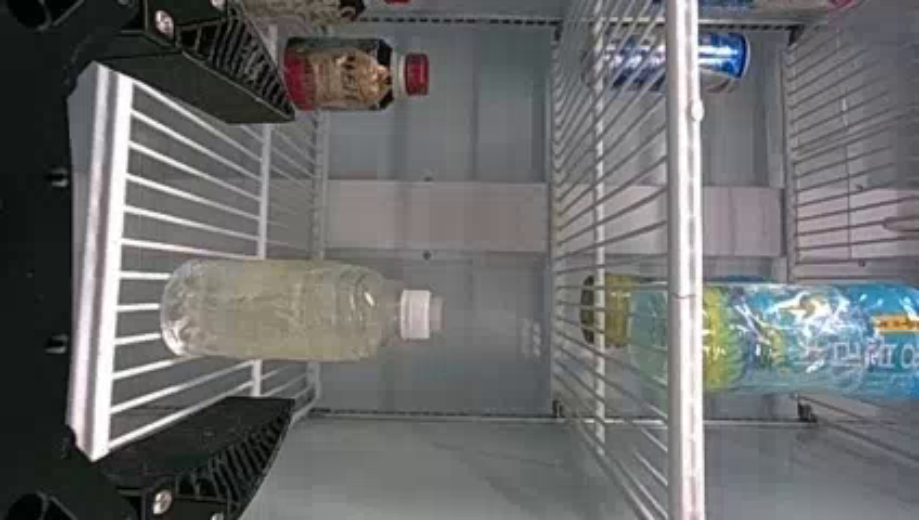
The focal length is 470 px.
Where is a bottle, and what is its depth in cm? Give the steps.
Pixel: (263, 308)
Opposite edges: (161, 310), (441, 310)
Apparent span = 441 - 161 = 280 px
Actual span ≈ 16.1 cm
Distance = focal length × actual span / apparent span = 470 × 16.1 / 280 = 27.0 cm
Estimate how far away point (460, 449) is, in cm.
43.0
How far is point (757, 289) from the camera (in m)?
0.272
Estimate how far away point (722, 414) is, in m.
0.544
